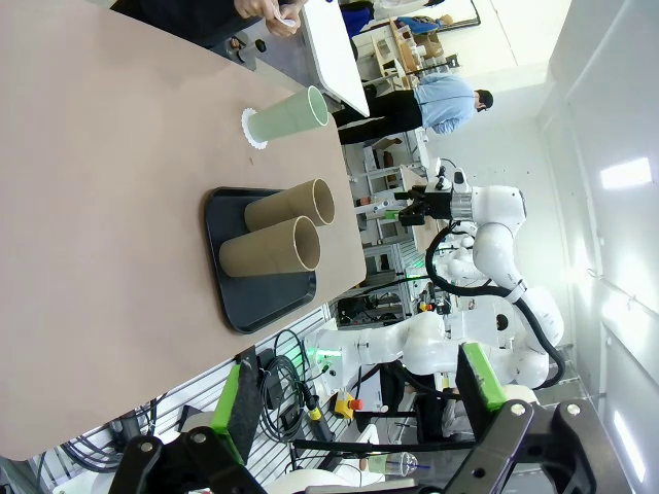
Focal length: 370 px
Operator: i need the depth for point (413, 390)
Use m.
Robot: 2.9
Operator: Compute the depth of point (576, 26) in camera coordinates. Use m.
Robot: 2.4
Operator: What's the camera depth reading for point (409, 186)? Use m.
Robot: 2.4
